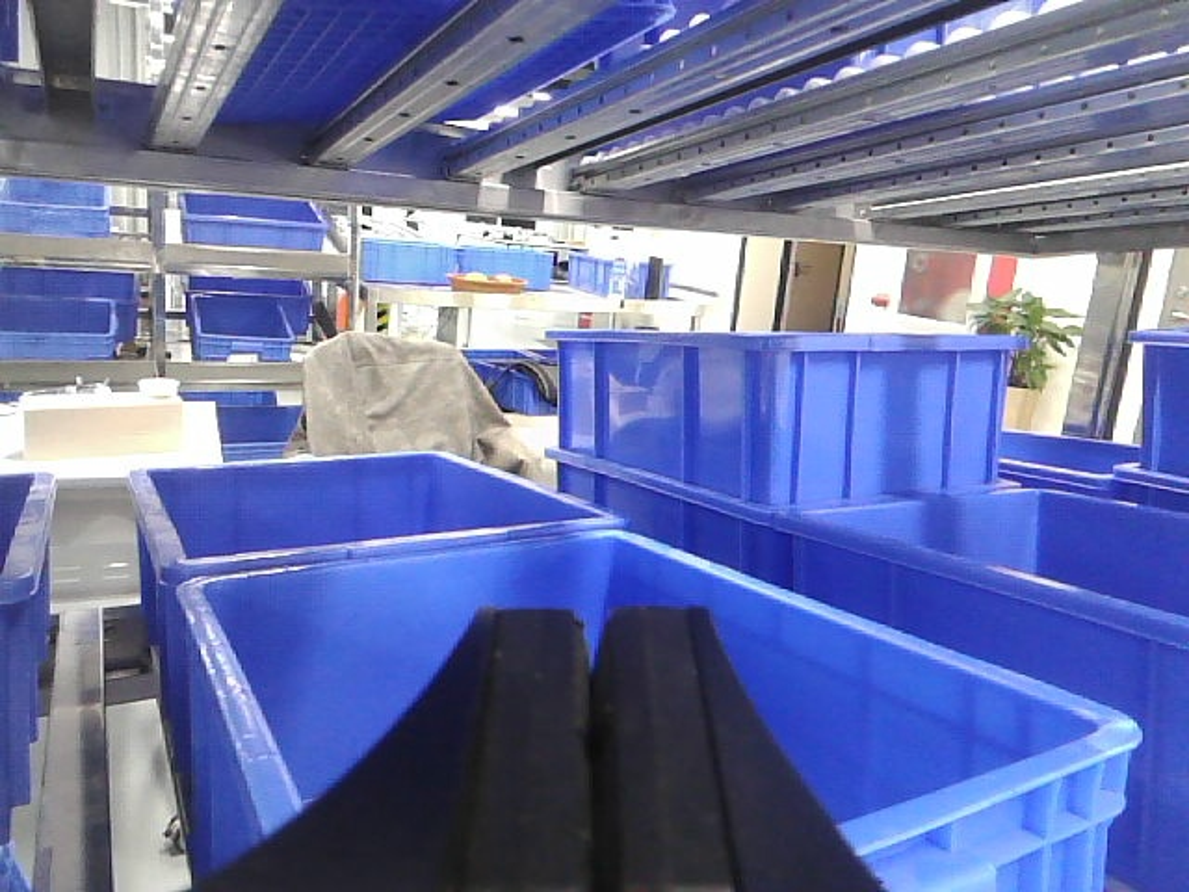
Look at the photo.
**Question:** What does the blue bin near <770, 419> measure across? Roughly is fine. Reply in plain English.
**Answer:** From the image, the width of the blue bin near <770, 419> is estimated at 15 centimeters.

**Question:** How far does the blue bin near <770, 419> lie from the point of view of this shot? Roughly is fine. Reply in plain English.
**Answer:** The camera is separated from the blue bin near <770, 419> by 81 centimeters.

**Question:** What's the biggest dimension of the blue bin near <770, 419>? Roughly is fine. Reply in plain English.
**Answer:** The length of the blue bin near <770, 419> is about 49 centimeters.

